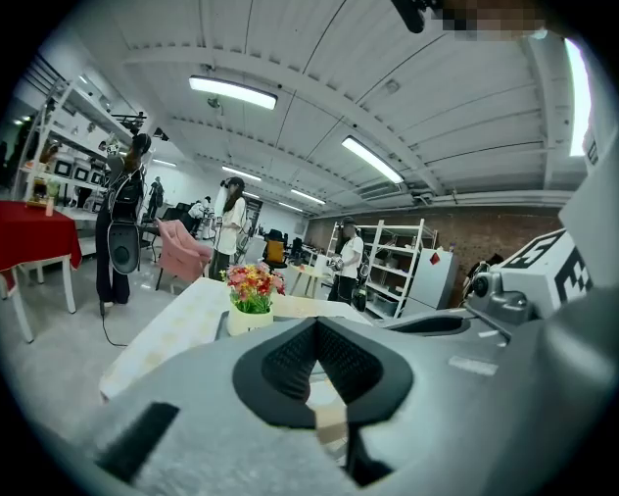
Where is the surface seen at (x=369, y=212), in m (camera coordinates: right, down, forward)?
(1.866, -1.112, 4.313)

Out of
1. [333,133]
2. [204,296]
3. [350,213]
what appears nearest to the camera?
[204,296]

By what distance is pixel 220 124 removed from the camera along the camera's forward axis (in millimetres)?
2259

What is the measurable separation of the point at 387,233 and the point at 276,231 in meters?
2.750

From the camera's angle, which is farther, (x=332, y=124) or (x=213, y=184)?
(x=213, y=184)

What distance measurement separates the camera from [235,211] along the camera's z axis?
4.897 feet

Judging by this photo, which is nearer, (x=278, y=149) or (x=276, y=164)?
(x=278, y=149)

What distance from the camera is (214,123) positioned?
223.4cm

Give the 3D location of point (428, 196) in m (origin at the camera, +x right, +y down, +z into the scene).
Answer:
(2.265, -0.982, 2.267)

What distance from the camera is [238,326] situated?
0.321 m

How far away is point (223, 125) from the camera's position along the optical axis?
7.218ft

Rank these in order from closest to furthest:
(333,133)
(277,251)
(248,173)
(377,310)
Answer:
(333,133) < (377,310) < (277,251) < (248,173)

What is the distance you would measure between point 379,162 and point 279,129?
186.6 centimetres

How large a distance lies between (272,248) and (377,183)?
2.871 m

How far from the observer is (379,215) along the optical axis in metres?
3.942

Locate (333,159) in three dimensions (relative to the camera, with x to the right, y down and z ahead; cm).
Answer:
(50.1, -187.8, 282.1)

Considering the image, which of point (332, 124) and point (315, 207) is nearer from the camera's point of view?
point (332, 124)

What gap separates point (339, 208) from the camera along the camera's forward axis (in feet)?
17.257

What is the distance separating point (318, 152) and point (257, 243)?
225.6 cm

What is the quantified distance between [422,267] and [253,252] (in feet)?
10.010

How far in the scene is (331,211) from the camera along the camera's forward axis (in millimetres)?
5352

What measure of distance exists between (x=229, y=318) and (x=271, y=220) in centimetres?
522.4

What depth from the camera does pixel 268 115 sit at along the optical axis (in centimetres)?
191.0
